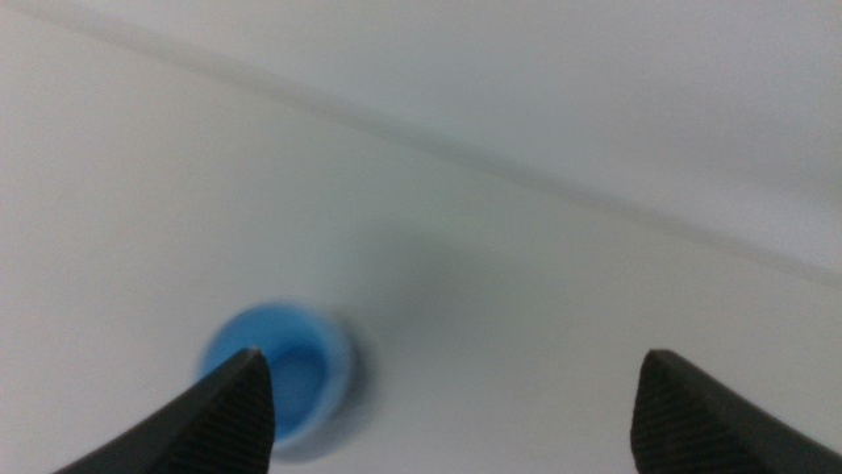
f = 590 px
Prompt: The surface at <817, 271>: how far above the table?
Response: 0.0cm

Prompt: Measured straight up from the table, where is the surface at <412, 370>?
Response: 0.0cm

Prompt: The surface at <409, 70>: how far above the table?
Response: 8.6cm

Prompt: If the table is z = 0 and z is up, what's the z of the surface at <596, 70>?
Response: 13.0cm

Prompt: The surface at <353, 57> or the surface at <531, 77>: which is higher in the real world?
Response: the surface at <531, 77>

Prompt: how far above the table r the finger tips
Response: 25.7cm

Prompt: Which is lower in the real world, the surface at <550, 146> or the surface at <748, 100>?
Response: the surface at <550, 146>

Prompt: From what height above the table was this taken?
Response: 38.0cm

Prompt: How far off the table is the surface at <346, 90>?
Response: 4.2cm

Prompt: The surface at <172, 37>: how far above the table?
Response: 4.2cm

